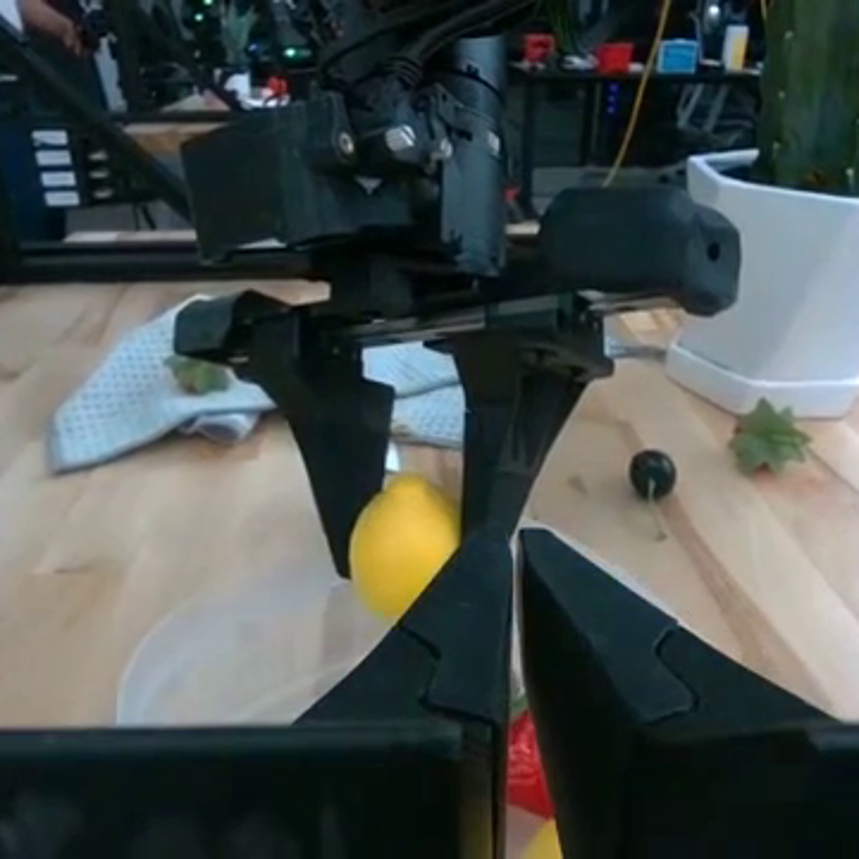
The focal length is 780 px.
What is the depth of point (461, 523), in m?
0.23
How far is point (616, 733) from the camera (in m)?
0.06
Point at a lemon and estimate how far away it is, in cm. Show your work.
Location: (404, 538)
Endpoints: (358, 591), (441, 492)
Span in pixels = √((441 - 358)² + (591 - 492)²) = 129 px
True span ≈ 3.7 cm
Depth = focal length × true span / span in pixels = 780 × 3.7 / 129 = 22.4 cm
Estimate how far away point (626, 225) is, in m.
0.20
